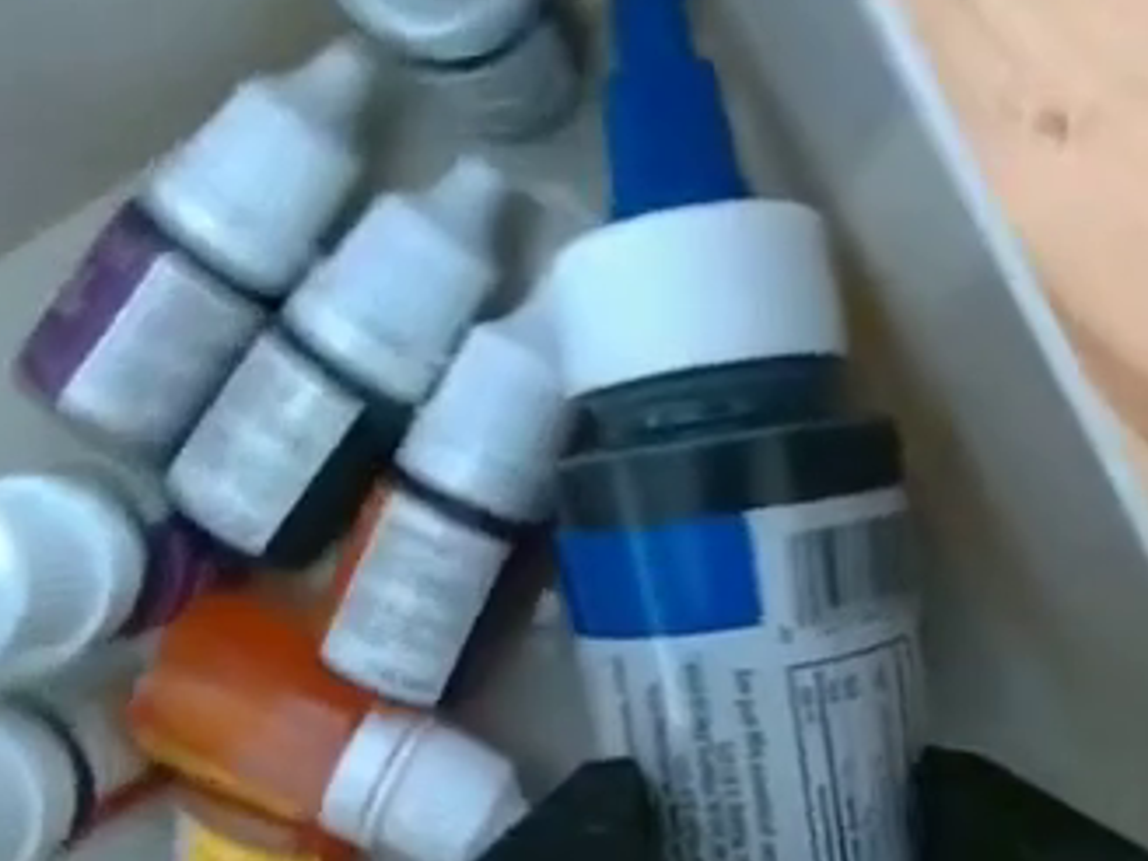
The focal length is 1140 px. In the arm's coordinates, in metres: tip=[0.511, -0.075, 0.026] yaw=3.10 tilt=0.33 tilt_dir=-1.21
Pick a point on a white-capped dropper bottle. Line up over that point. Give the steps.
White-capped dropper bottle: pixel (281, 463)
Where the gripper would land: (771, 784)
Gap right in the image ~ -0.048 m
Gap up in the image ~ 0.031 m
Image right, in the arm's axes = (cos(yaw), sin(yaw)) = (cos(3.10), sin(3.10)) = (-0.999, 0.042)
Image up, in the arm's axes = (-sin(yaw), cos(yaw)) = (-0.042, -0.999)
Move = gap right * image right + gap up * image up = -0.048 * (-0.999, 0.042) + 0.031 * (-0.042, -0.999) = (0.047, -0.033) m
New position = tip + move = (0.511, -0.075) + (0.047, -0.033) = (0.558, -0.108) m
Length of the move = sqrt(0.047**2 + (-0.033)**2) = 0.057 m
Lined up before moving (within 0.02 m)? 0.057 >= 0.02, so no
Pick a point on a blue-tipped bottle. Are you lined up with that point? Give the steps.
Blue-tipped bottle: pixel (733, 488)
Where the gripper would land: (771, 784)
Gap right in the image ~ -0.002 m
Gap up in the image ~ 0.027 m
Image right, in the arm's axes = (cos(yaw), sin(yaw)) = (cos(3.10), sin(3.10)) = (-0.999, 0.042)
Image up, in the arm's axes = (-sin(yaw), cos(yaw)) = (-0.042, -0.999)
Move = gap right * image right + gap up * image up = -0.002 * (-0.999, 0.042) + 0.027 * (-0.042, -0.999) = (0.001, -0.027) m
New position = tip + move = (0.511, -0.075) + (0.001, -0.027) = (0.512, -0.102) m
Length of the move = sqrt(0.001**2 + (-0.027)**2) = 0.027 m
Lined up (within 0.02 m)? 0.027 >= 0.02, so no
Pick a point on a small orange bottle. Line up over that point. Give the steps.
Small orange bottle: pixel (274, 733)
Where the gripper would land: (771, 784)
Gap right in the image ~ -0.049 m
Gap up in the image ~ 0.004 m
Image right, in the arm's axes = (cos(yaw), sin(yaw)) = (cos(3.10), sin(3.10)) = (-0.999, 0.042)
Image up, in the arm's axes = (-sin(yaw), cos(yaw)) = (-0.042, -0.999)
Move = gap right * image right + gap up * image up = -0.049 * (-0.999, 0.042) + 0.004 * (-0.042, -0.999) = (0.049, -0.006) m
New position = tip + move = (0.511, -0.075) + (0.049, -0.006) = (0.560, -0.081) m
Length of the move = sqrt(0.049**2 + (-0.006)**2) = 0.049 m
Lined up before moving (within 0.02 m)? 0.049 >= 0.02, so no
